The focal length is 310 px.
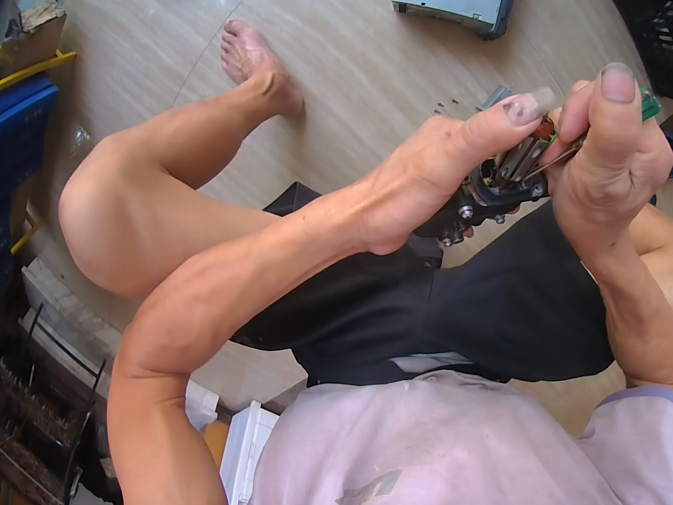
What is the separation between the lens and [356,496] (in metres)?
0.15

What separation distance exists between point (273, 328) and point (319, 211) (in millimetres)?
205

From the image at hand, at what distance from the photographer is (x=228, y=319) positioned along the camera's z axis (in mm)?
215

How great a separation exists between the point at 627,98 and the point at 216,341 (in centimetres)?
28.8

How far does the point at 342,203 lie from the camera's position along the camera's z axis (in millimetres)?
186

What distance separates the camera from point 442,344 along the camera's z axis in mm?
340

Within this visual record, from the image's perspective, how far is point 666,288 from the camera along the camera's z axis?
188mm

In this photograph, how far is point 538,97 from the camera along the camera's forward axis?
4.06 inches

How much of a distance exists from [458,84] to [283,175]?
0.39 meters

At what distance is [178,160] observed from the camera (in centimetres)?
27.6

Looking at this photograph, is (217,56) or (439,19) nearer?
(439,19)

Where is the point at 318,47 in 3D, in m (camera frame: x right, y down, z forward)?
(-0.051, -0.371, 0.481)

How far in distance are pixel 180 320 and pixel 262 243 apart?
3.35 inches

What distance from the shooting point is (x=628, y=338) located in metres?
0.18

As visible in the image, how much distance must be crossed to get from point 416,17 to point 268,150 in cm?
37.8

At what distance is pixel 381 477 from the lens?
6.26 inches

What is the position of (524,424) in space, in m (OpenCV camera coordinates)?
(0.157, 0.150, 0.205)

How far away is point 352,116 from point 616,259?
52.1 centimetres

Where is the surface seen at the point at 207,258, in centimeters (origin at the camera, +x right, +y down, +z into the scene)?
(-9.3, 0.3, 21.1)
